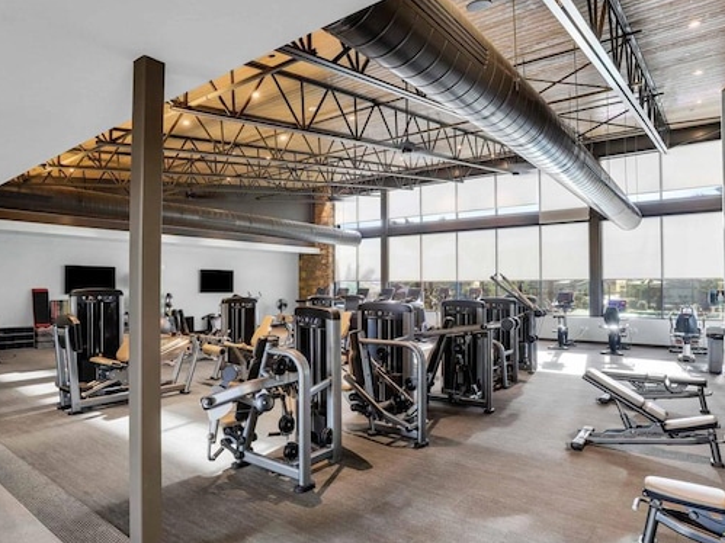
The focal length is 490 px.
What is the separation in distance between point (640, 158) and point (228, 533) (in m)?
12.1

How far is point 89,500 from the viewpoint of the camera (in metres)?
3.22

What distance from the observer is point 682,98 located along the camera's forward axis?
8364 millimetres

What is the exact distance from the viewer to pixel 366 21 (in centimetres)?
276

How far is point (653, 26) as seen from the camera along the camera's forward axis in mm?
5733

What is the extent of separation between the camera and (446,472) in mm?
3808

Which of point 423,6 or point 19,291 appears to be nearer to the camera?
point 423,6

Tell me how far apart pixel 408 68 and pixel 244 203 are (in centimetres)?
1312

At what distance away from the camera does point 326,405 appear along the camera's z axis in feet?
13.6

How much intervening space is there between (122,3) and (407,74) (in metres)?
1.87

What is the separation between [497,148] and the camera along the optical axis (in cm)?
1203

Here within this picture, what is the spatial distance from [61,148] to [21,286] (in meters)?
8.41

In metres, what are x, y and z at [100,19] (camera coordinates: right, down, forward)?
(-1.19, -1.14, 2.16)

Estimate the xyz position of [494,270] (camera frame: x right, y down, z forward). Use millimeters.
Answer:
(3636, -18, 13582)

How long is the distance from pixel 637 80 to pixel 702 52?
0.75m

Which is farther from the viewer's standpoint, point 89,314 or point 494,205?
point 494,205

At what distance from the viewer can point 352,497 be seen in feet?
10.9

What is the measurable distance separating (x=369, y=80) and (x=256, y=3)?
3.45 m

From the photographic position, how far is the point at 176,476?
3642 mm

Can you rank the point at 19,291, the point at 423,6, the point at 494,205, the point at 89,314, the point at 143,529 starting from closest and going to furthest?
the point at 143,529 → the point at 423,6 → the point at 89,314 → the point at 19,291 → the point at 494,205

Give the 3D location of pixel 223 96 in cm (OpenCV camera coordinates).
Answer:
(-217, -271, 744)

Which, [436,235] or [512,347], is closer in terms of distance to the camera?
[512,347]

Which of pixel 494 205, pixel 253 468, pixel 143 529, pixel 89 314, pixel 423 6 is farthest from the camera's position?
pixel 494 205
